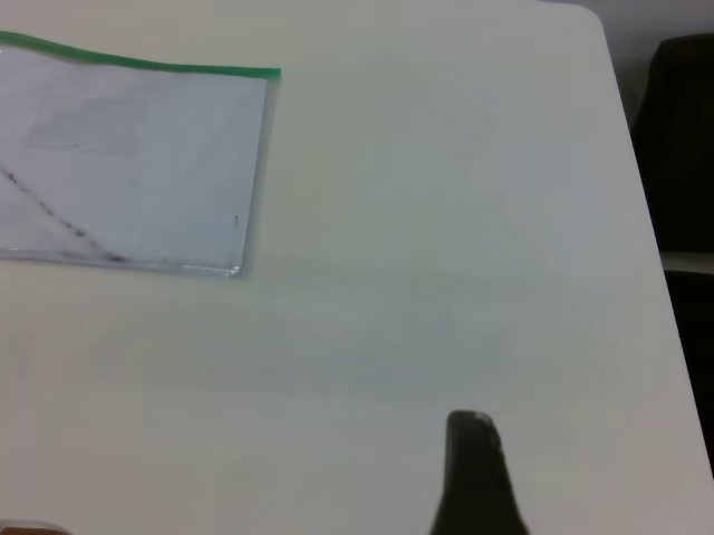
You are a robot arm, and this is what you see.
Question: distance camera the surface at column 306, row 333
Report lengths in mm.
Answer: roughly 519mm

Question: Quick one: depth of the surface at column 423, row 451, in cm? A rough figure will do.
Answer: roughly 48cm

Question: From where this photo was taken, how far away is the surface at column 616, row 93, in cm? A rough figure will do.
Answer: roughly 68cm

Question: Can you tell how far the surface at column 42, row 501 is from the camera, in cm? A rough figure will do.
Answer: roughly 44cm

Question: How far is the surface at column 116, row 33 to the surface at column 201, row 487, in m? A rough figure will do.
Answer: roughly 0.46m

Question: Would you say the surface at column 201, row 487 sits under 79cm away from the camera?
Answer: yes

